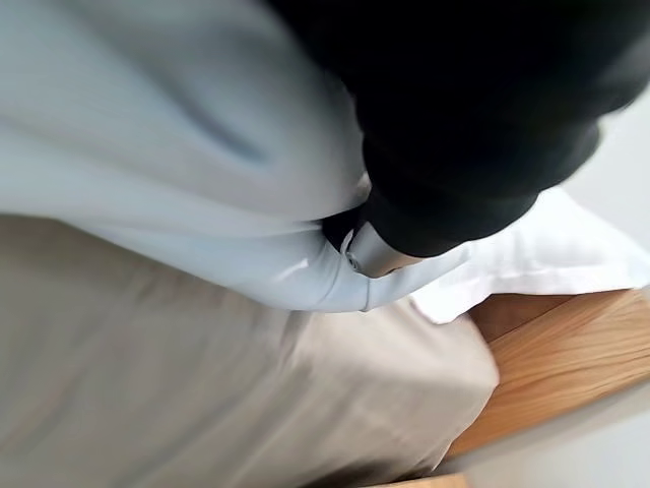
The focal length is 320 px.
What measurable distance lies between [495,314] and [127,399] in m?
0.603

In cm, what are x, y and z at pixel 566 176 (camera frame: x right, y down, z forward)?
(5.7, -2.1, 7.8)

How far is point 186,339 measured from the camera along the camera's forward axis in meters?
0.187

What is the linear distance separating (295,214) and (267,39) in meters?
0.056

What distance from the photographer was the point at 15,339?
14.5 cm

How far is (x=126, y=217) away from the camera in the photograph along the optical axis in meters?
0.117

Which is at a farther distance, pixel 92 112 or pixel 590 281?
pixel 590 281

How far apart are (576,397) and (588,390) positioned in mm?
20

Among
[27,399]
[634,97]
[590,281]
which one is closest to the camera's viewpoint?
[634,97]

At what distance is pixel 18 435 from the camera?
0.436 feet

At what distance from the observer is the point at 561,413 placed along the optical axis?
0.526m

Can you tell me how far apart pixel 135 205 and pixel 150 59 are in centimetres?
5.6

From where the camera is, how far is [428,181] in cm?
6.9

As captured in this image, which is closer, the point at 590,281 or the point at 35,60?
the point at 35,60

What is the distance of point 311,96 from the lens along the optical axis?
0.260ft

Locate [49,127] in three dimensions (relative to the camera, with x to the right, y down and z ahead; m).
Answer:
(-0.069, -0.032, 0.078)

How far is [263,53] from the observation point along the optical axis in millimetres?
70

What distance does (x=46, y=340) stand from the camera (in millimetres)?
151

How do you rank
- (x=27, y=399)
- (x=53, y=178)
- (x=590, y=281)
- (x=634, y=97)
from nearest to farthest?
(x=634, y=97)
(x=53, y=178)
(x=27, y=399)
(x=590, y=281)

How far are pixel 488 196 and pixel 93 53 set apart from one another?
8.8cm

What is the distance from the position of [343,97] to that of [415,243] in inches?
1.69

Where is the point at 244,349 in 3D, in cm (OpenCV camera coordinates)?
(-5.6, 5.7, 20.7)

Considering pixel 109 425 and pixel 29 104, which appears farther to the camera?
pixel 109 425
